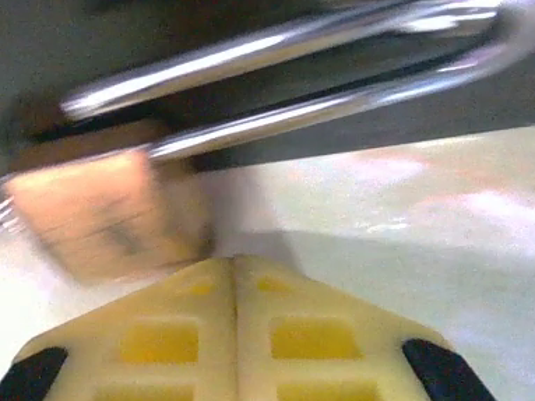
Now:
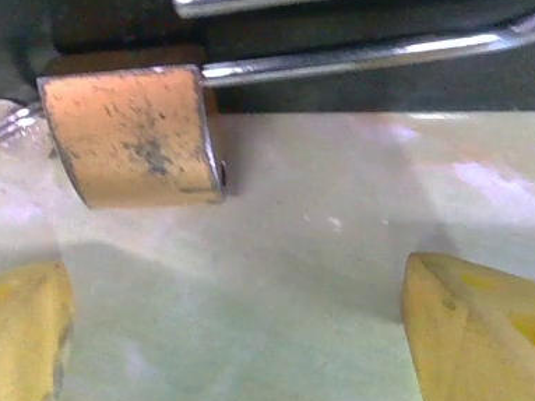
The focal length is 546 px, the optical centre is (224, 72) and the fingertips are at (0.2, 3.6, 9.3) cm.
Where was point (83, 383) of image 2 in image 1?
out of view
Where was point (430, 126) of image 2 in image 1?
[437, 155]
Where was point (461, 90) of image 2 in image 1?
[458, 115]
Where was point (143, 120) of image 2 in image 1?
[105, 205]
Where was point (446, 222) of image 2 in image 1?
[461, 265]
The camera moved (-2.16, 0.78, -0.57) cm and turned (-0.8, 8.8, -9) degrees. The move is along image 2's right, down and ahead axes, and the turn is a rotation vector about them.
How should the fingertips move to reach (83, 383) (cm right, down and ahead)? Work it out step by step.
Match in image 1: out of view, so can't triangulate
Depth by eye ≈ 9.0 cm
Right of the camera = (x - centre x) × depth / focal length = (83 - 224) × 9.0 / 546 = -2.3 cm
Down from the camera = (y - centre y) × depth / focal length = (383 - 72) × 9.0 / 546 = 5.1 cm
Offset = (right, down, depth) - fingertips = (-2.3, 5.1, 9.0) - (0.2, 3.6, 9.3) = (-2.5, 1.5, -0.3) cm
If I closed now, would that point be between the fingertips? maybe
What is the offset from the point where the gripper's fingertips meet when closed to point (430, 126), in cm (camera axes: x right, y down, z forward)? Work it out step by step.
Match in image 1: (437, 155)
Lens distortion: small
Corrected for the turn = (437, 155) rotated by (0.8, -8.8, 9) degrees = (331, 168)
Parallax in x = 331 - 430 = -99 px
Pixels from centre = 331 - 224 = 107 px
Depth = (focal length × move right - pixels from centre × move ahead) / parallax = (546 × (-2.16) - 107 × (-0.57)) / (-99) = (-1179.36 - (-60.99)) / (-99) = -1118.37 / (-99) = 11.3 cm
Right of the camera = (x - centre x) × depth / focal length = (430 - 224) × 11.3 / 546 = 4.3 cm
Down from the camera = (y - centre y) × depth / focal length = (126 - 72) × 11.3 / 546 = 1.1 cm
Offset = (right, down, depth) - fingertips = (4.3, 1.1, 11.3) - (0.2, 3.6, 9.3) = (4.1, -2.5, 2.0) cm
If I closed now, would that point be between the fingertips? no
